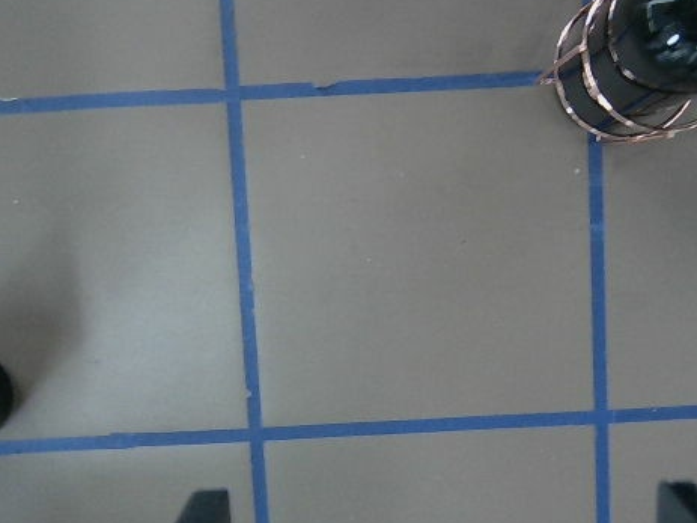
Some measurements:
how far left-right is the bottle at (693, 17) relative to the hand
11.7 centimeters right.
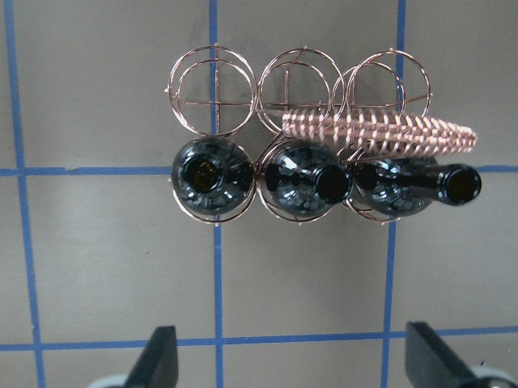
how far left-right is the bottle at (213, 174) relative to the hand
4.2 centimeters left.
